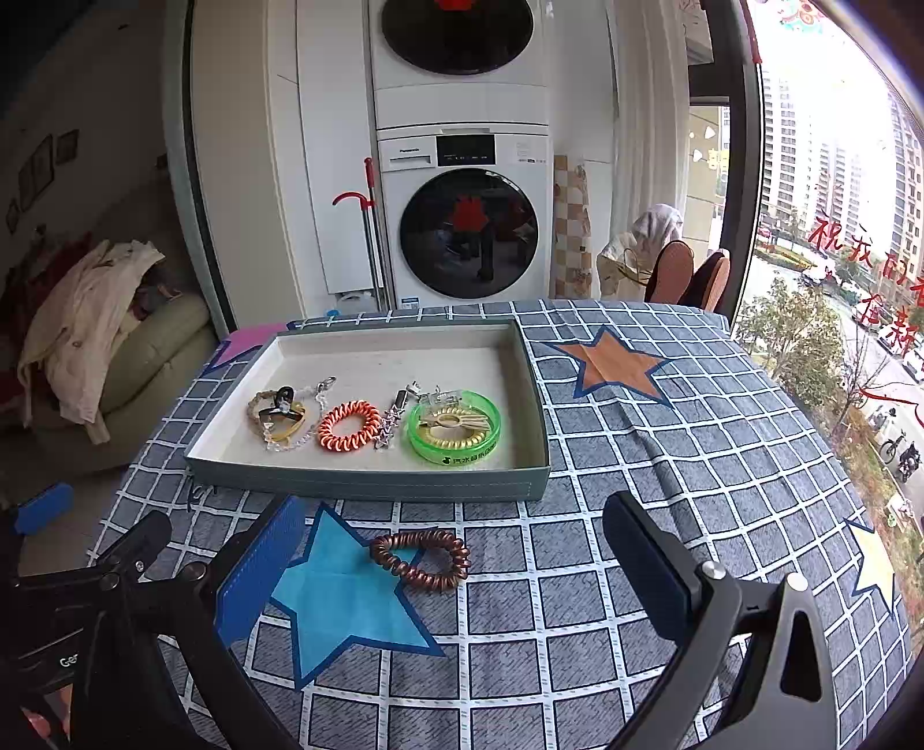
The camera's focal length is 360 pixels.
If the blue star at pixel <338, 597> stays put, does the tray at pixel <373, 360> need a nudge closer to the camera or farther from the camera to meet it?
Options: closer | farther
closer
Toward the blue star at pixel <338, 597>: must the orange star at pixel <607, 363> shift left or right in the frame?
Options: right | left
left
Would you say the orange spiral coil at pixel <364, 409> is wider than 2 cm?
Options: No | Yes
Yes
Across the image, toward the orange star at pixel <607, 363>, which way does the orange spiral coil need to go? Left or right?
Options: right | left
right
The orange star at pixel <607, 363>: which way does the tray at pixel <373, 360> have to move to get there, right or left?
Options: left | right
right
